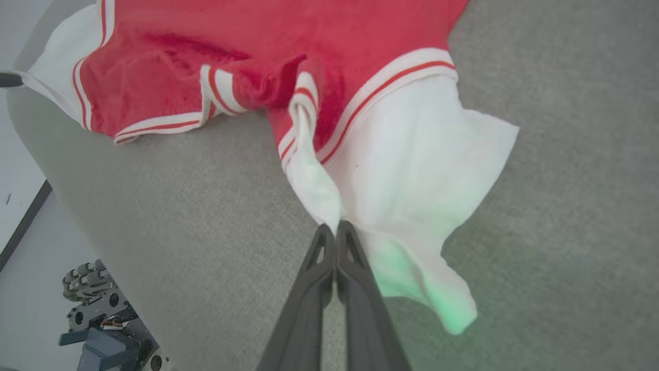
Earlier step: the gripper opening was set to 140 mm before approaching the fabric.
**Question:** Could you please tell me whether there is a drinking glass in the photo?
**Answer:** No, there is no drinking glass in view.

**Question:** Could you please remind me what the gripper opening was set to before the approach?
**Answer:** 140 mm.

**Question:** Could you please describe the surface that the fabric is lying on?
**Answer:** The fabric is lying on a plain grey surface.

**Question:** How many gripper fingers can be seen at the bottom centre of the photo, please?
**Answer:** Two gripper fingers.

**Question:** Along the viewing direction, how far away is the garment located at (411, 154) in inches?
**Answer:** 4.9 inches

